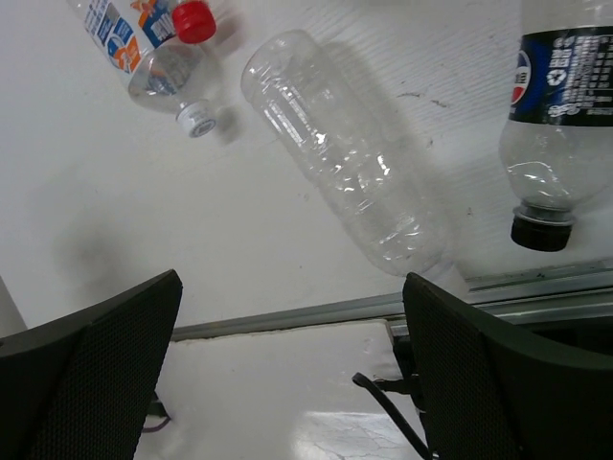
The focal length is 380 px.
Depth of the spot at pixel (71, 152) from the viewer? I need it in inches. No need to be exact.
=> ~19 in
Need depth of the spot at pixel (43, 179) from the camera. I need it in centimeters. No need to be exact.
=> ~54 cm
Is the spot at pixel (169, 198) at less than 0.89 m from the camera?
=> Yes
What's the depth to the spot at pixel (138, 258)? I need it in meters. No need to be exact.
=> ~0.49 m
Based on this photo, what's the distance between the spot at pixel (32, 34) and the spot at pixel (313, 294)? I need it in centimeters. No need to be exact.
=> ~46 cm
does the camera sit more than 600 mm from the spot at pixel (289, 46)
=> No
